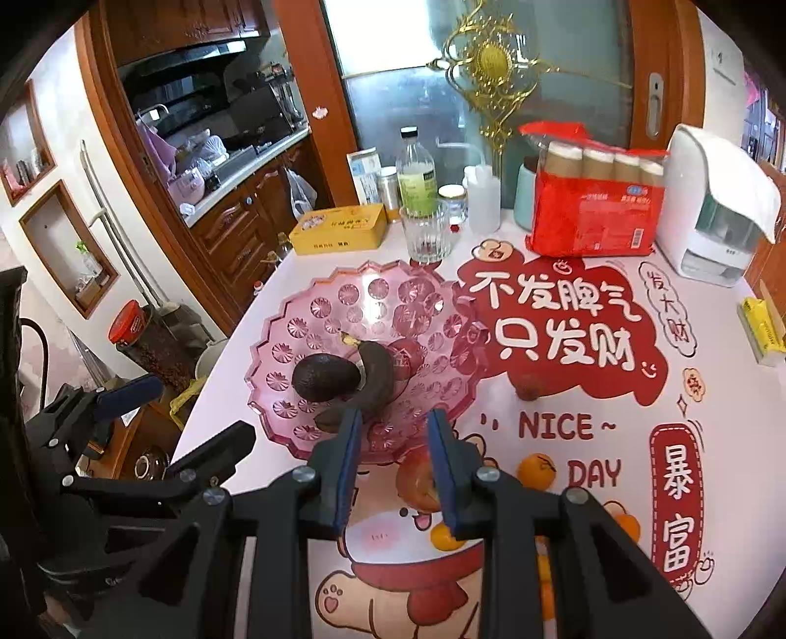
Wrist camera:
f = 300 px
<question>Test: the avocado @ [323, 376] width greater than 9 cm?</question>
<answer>Nope.</answer>
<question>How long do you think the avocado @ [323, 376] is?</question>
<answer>7.6 cm.</answer>
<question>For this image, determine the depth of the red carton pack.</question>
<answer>35.4 cm.</answer>
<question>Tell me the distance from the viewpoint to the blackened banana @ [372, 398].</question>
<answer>32.0 cm.</answer>
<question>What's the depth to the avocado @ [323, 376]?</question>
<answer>31.8 cm.</answer>
